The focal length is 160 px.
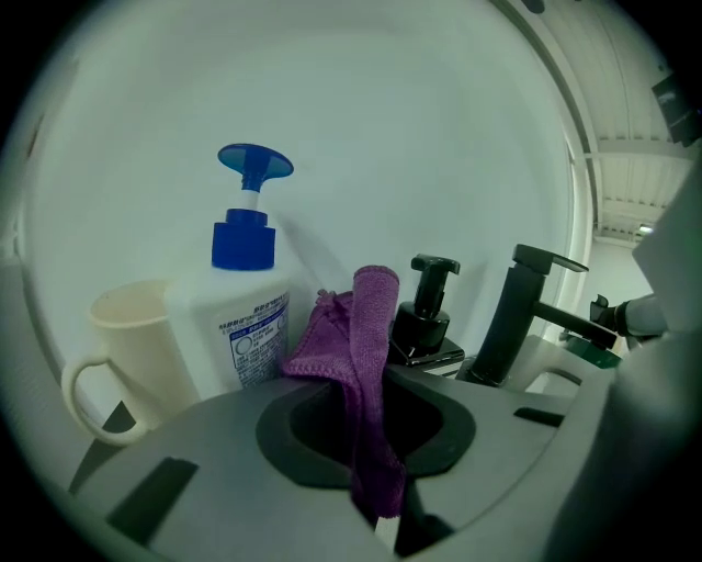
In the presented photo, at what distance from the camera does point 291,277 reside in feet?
0.422

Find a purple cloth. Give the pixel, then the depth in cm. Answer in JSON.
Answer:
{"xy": [369, 330], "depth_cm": 9.3}

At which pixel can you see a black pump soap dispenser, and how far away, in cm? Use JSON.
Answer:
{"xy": [429, 317], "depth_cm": 11.9}

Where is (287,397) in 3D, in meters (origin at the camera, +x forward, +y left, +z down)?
(0.059, 0.028, 0.049)

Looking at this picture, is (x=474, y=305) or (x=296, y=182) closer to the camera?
(x=296, y=182)

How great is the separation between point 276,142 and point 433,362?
0.207 metres

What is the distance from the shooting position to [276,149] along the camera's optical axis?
0.322 ft

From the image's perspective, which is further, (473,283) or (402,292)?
(473,283)

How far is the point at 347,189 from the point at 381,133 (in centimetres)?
6.4

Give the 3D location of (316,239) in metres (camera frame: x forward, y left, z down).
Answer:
(0.127, 0.030, -0.033)

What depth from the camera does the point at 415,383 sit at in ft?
0.235

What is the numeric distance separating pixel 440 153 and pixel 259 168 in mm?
174

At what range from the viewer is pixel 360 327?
9.5cm

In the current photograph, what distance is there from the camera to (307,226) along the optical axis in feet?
0.400

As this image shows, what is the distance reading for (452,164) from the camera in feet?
0.469

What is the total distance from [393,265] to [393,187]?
0.233ft

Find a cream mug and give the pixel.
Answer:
[115, 340]

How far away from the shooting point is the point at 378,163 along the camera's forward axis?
0.404ft

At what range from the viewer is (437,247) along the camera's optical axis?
0.539ft

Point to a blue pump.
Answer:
(247,301)

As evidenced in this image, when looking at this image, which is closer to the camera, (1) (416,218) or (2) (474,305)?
(1) (416,218)
